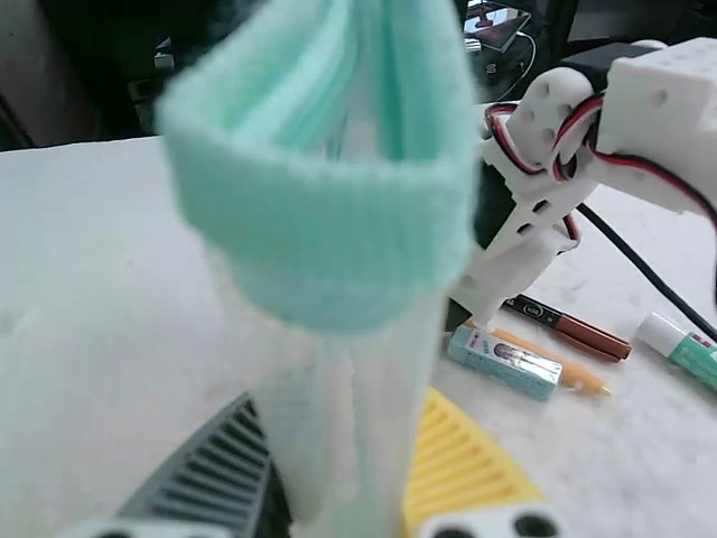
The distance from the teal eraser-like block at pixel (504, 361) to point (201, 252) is 8.2 inches.
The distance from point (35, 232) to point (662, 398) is 16.1 inches.
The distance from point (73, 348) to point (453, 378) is 8.5 inches.
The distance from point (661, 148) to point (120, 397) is 10.5 inches.
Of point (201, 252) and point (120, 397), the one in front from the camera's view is point (120, 397).
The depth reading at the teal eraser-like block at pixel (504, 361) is 10.8 inches.
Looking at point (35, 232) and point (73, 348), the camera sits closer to point (73, 348).
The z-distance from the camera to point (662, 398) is 10.8 inches.
